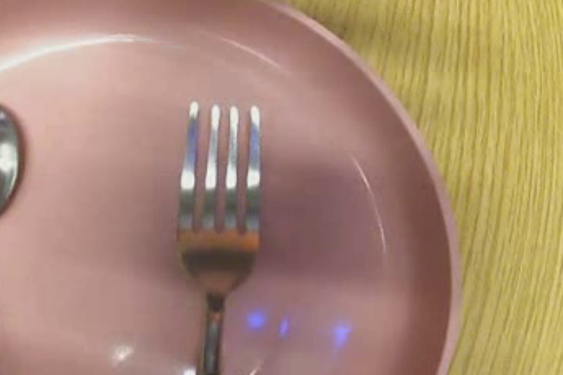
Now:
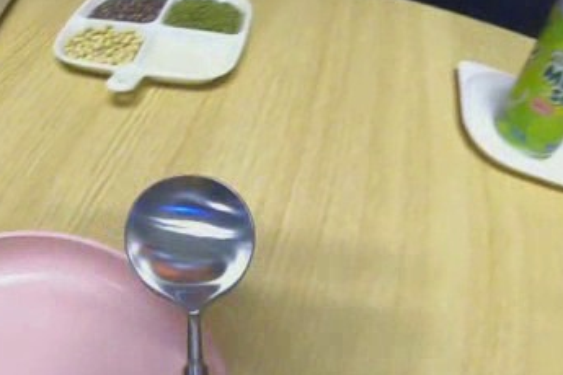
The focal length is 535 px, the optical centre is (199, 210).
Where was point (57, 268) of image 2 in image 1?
[118, 28]
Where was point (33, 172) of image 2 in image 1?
out of view
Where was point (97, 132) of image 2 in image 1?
out of view
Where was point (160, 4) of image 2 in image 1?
out of view
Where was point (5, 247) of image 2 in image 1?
out of view
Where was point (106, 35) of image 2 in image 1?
out of view
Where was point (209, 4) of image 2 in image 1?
out of view
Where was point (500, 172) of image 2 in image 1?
out of view
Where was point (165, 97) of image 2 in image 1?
out of view
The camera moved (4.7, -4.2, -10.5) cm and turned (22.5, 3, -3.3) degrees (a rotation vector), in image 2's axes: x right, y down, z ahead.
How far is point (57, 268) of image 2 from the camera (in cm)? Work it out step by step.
In image 1: (118, 28)
Lens distortion: too large to triangulate
Depth ≈ 29.6 cm
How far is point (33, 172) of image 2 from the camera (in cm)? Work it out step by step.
In image 1: out of view, so can't triangulate
Depth ≈ 37.2 cm
